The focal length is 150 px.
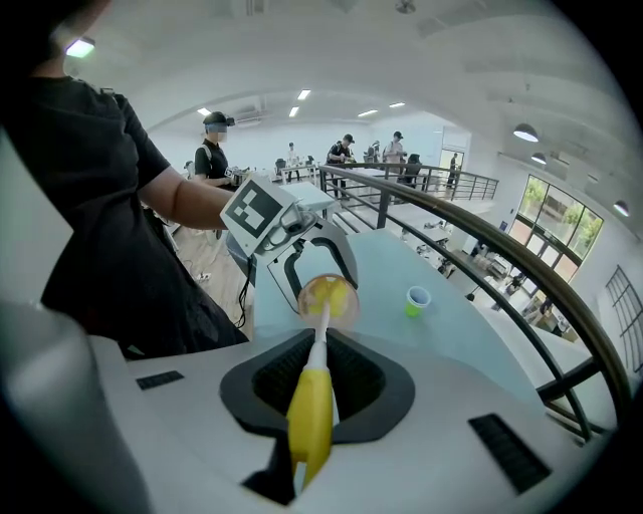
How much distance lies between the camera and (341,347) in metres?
0.083

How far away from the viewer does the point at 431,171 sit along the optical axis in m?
2.753

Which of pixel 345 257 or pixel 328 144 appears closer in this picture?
pixel 345 257

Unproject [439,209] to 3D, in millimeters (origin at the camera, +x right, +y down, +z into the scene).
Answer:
(608, -233, 633)

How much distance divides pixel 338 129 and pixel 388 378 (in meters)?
6.918

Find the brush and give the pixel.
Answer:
(309, 410)

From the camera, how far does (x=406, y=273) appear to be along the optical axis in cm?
62.2

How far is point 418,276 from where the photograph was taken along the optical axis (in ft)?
1.965

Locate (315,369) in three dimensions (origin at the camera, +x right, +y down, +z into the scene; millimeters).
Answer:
(-2, 66, 75)

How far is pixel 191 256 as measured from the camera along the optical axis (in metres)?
2.310

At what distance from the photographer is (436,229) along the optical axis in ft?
11.719

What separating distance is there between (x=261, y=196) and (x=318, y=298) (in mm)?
141

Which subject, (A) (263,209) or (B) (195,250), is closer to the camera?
(A) (263,209)

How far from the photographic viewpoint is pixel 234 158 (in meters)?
4.854

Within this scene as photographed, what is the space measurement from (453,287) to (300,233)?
28.09 inches

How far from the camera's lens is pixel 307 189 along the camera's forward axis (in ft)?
6.365

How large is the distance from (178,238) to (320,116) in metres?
6.230

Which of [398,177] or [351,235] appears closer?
[351,235]
